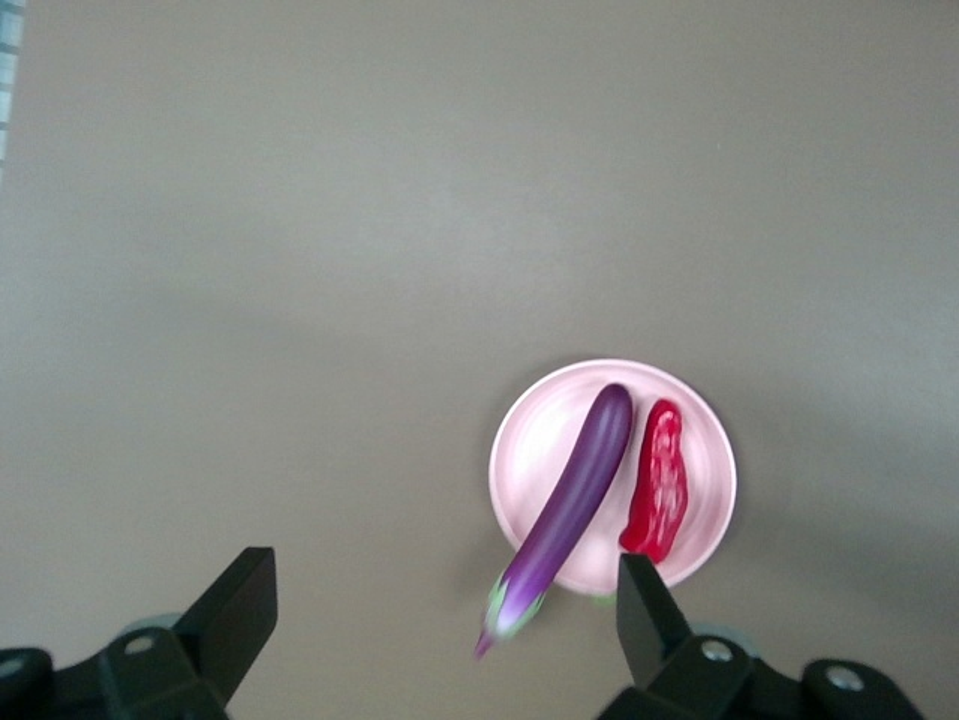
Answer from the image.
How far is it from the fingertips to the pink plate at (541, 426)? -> 343 millimeters
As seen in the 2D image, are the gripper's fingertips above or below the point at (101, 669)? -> above
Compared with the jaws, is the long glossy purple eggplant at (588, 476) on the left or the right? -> right
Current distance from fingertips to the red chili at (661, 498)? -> 325 millimeters
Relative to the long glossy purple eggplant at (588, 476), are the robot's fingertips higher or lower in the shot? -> lower
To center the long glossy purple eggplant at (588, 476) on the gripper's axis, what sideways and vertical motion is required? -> right: 89 millimeters, down: 46 millimeters
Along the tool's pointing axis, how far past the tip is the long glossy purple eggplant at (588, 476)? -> 278 millimeters
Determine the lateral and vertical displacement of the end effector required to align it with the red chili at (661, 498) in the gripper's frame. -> right: 148 millimeters, down: 66 millimeters
